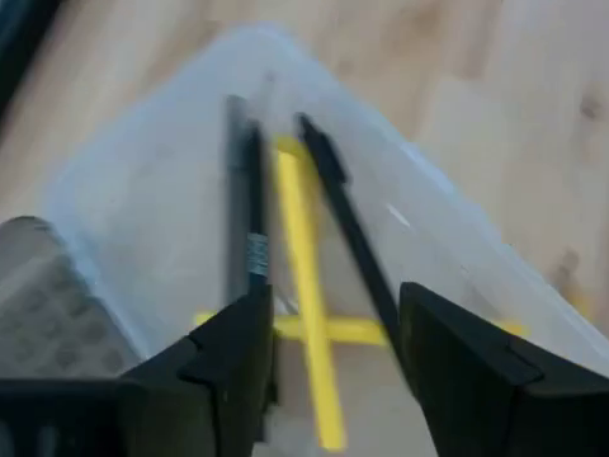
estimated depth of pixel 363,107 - 21.0 cm
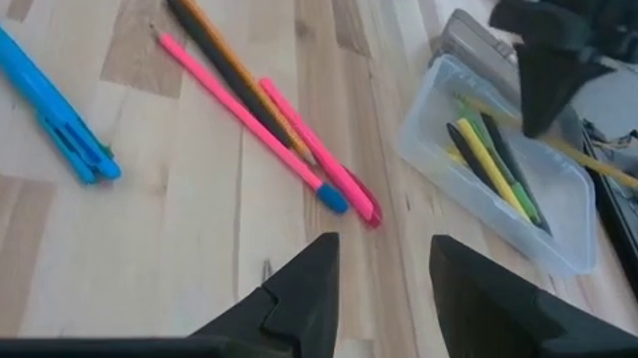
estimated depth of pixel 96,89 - 26.1 cm
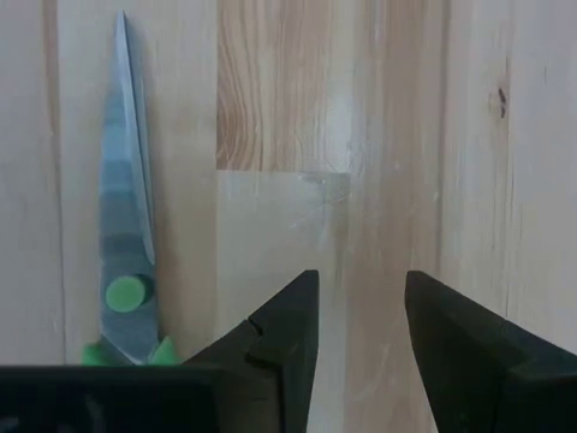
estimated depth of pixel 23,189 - 11.8 cm
